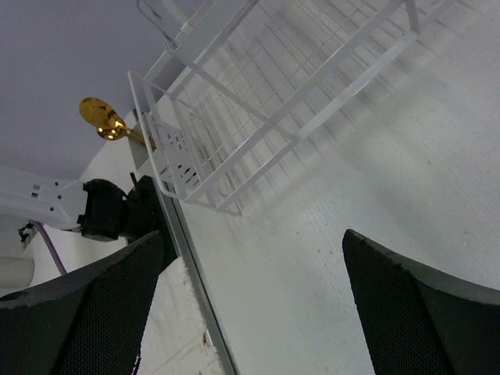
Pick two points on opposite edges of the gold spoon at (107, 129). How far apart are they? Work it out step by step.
Real size ~ 4.0 cm
Endpoints: (101, 137), (119, 116)
Size in pixels = sqrt((119 - 101)**2 + (137 - 116)**2) = 28 px
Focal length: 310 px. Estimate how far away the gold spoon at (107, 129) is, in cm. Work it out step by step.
Depth = focal length * real size / size in pixels = 310 * 4.0 / 28 = 44.3 cm
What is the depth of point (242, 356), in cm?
38.9
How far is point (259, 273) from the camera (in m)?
0.41
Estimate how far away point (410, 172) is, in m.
0.32
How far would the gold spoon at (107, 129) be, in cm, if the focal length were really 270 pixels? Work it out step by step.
Depth = focal length * real size / size in pixels = 270 * 4.0 / 28 = 38.6 cm
